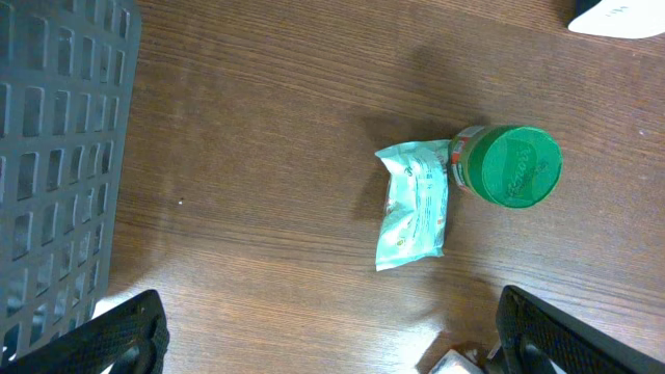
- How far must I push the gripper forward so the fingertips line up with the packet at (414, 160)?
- That'd be 8.1 inches.
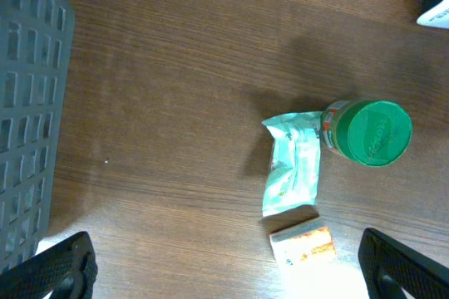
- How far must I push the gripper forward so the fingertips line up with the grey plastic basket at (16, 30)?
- That'd be 6.4 inches.
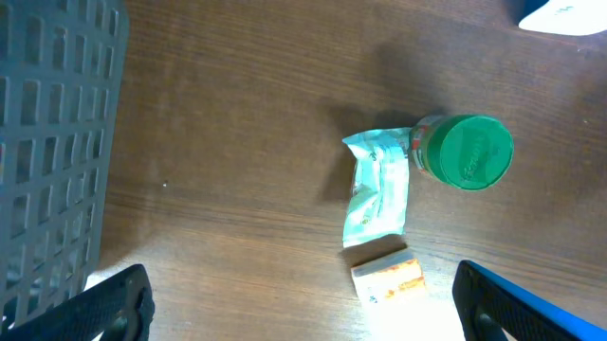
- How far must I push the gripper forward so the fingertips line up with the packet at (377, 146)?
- That'd be 8.1 inches.
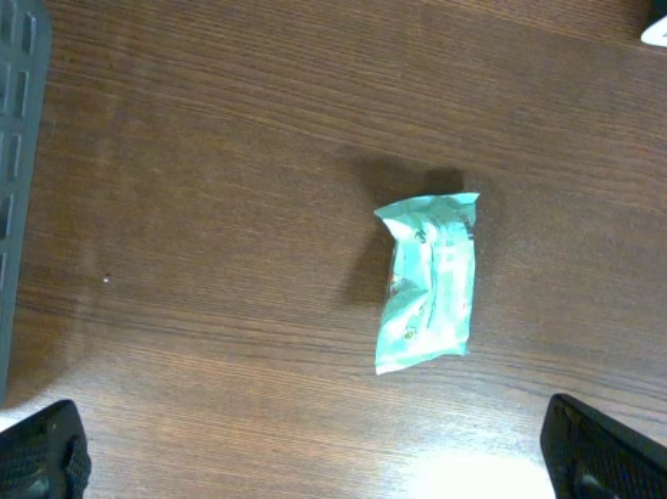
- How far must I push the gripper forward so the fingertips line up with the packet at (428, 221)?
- That'd be 8.1 inches.
